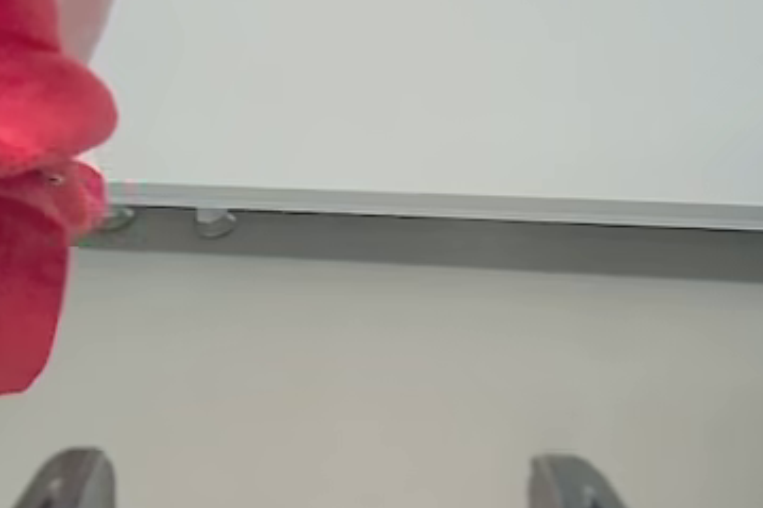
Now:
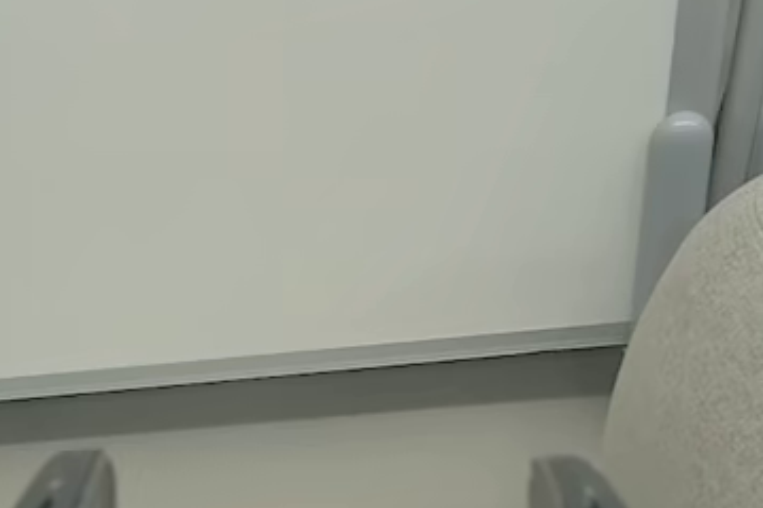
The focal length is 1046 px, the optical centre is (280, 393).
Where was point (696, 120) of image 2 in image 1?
out of view
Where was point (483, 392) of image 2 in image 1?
[762, 271]
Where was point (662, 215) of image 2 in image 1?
out of view
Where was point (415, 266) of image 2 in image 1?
[725, 123]
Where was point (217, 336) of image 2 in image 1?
[502, 173]
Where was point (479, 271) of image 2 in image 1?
out of view
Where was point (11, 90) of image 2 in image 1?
out of view
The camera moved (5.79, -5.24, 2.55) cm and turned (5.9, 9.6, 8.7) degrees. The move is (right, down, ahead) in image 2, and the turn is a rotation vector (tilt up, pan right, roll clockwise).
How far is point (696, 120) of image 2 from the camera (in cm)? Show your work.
Same point in image 1: out of view, so can't triangulate
Estimated depth ≈ 65.0 cm
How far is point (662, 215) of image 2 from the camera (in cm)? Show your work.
Same point in image 1: out of view, so can't triangulate
Estimated depth ≈ 69.2 cm
